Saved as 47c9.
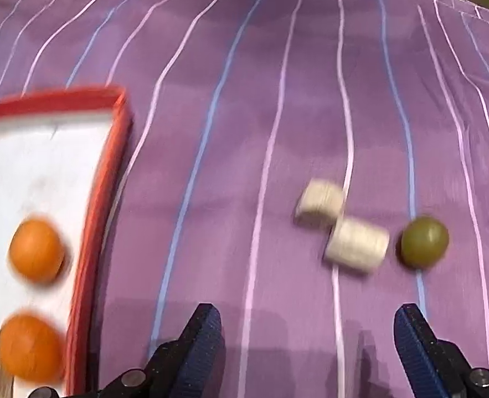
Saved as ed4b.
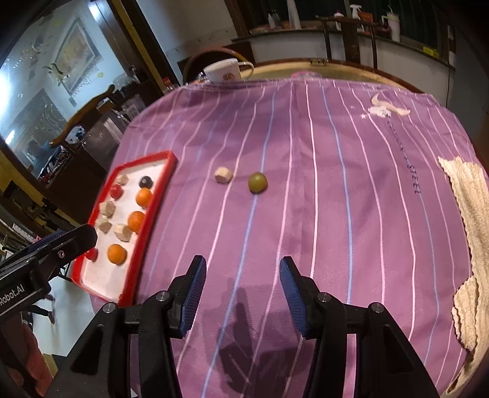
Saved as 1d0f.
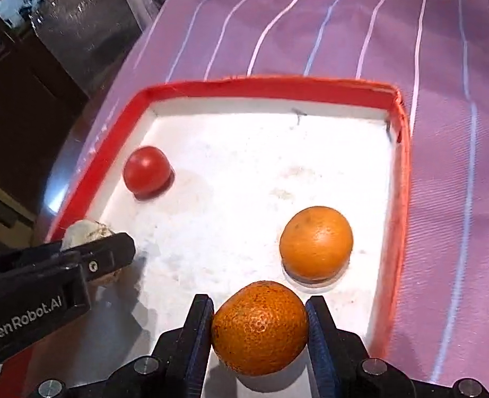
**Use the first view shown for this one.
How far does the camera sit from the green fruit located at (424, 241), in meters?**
0.148 m.

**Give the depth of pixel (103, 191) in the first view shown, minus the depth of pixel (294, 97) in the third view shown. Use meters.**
-0.053 m.

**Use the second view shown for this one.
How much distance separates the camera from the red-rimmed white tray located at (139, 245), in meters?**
0.243 m.

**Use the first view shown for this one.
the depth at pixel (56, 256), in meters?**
0.149 m.

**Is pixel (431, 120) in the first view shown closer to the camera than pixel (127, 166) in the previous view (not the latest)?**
Yep.

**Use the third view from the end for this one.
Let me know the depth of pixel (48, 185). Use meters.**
0.192 m.

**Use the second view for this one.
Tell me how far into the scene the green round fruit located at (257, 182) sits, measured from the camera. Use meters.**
0.249 m.

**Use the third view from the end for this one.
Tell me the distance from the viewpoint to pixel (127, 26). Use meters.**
0.250 m.

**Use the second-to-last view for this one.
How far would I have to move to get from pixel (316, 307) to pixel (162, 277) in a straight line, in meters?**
0.220 m.

